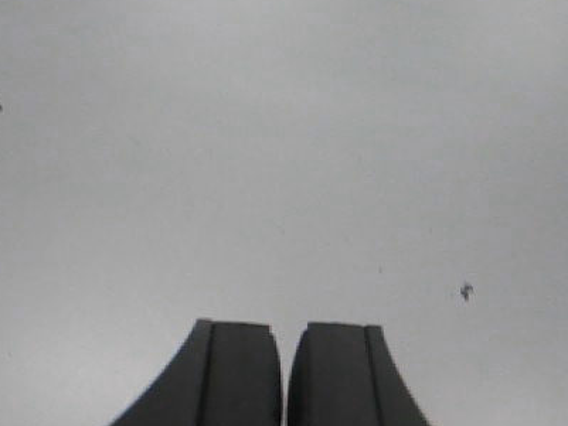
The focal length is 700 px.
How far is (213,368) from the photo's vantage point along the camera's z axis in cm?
9.6

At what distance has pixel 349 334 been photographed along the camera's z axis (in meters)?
0.104

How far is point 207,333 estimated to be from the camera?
106mm

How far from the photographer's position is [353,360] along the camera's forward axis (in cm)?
9.8

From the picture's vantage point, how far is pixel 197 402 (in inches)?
3.42

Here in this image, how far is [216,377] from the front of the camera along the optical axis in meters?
0.094
